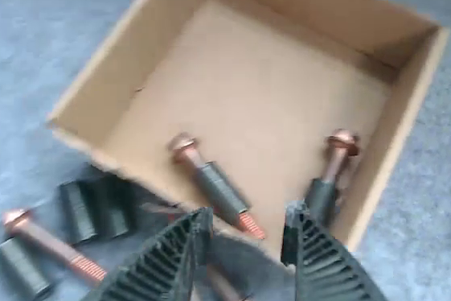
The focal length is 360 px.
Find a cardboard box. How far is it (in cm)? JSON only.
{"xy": [256, 55], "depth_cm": 24.2}
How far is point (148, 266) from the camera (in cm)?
9.2
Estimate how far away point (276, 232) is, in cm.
20.9
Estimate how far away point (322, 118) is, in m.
0.23
